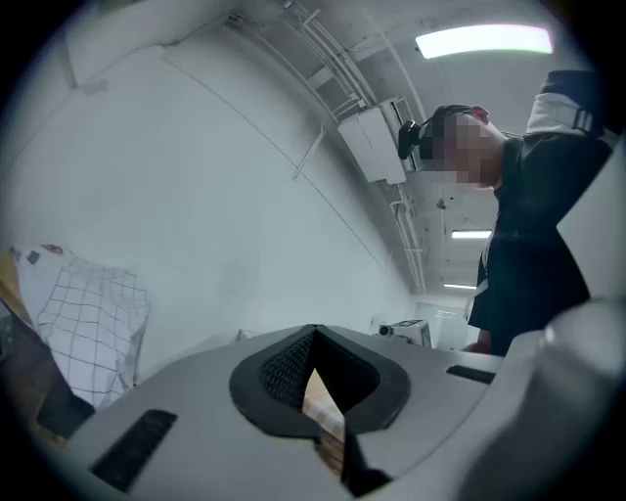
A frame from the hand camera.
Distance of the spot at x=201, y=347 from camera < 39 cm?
no
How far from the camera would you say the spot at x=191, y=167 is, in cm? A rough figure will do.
~72 cm
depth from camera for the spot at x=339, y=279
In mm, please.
~1660 mm
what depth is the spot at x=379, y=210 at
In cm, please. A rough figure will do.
~232 cm
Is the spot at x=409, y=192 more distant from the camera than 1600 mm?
yes
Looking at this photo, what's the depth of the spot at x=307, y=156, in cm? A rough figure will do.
~132 cm
